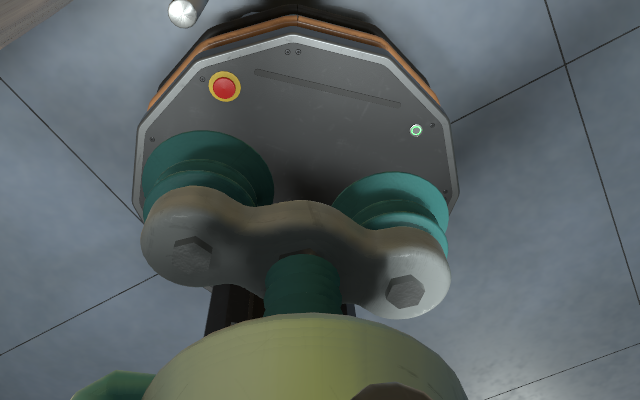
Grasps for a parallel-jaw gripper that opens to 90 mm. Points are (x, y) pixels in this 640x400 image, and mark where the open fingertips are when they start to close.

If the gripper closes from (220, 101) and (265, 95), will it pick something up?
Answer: No

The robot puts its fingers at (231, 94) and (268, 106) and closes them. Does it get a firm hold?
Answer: No

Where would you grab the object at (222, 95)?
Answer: [[205, 80], [243, 93]]

